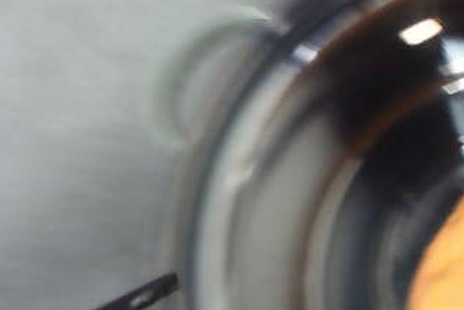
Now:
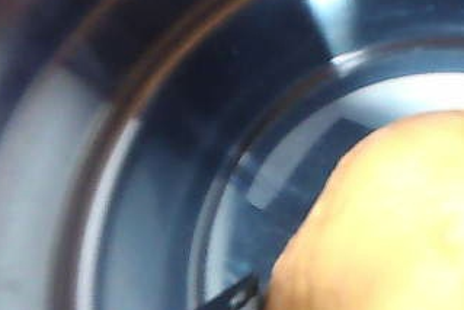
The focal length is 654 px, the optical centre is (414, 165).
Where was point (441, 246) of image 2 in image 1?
out of view
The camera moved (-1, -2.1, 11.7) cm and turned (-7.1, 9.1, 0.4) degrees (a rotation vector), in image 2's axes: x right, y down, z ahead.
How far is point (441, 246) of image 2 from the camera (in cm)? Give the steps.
In image 1: out of view, so can't triangulate
Estimated depth: about 10.8 cm
